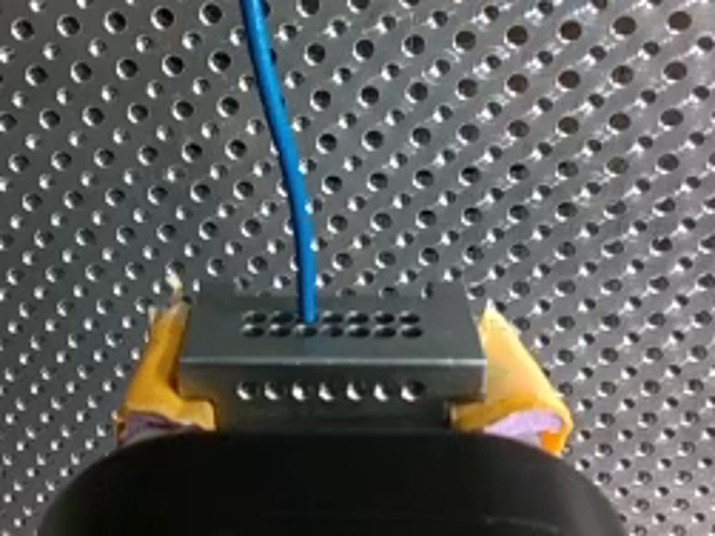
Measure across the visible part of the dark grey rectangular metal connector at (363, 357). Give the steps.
True size ~ 4.2 cm
Edges: (180, 357), (482, 357)
Apparent size = 482 - 180 = 302 px
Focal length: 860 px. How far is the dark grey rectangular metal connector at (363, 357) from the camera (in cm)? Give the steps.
Depth = focal length * true size / apparent size = 860 * 4.2 / 302 = 12.0 cm
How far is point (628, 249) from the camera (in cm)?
37.9
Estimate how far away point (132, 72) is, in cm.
36.5
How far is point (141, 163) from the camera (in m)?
0.382
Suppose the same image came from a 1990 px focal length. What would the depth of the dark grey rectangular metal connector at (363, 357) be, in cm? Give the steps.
Depth = focal length * true size / apparent size = 1990 * 4.2 / 302 = 27.7 cm
